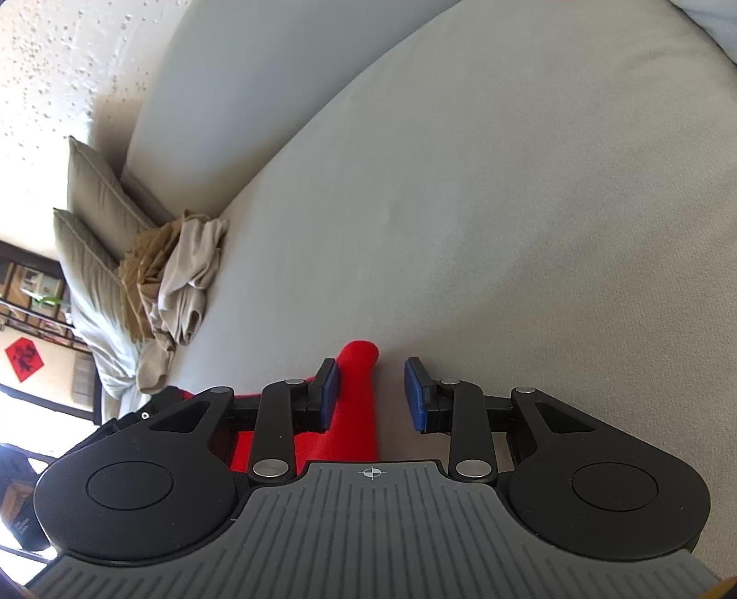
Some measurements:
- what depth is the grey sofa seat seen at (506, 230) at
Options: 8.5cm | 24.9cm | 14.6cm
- 14.6cm
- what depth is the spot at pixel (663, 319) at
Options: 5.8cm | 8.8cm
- 8.8cm
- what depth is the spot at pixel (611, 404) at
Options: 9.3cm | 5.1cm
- 9.3cm
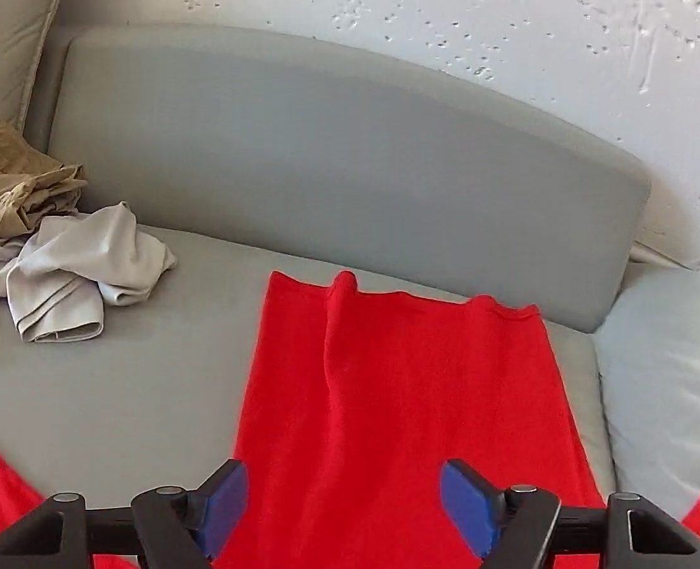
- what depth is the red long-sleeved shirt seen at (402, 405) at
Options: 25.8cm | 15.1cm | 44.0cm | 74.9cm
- 44.0cm
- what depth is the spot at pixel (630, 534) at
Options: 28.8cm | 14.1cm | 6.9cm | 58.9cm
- 6.9cm
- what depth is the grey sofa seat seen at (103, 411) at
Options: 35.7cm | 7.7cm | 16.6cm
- 35.7cm
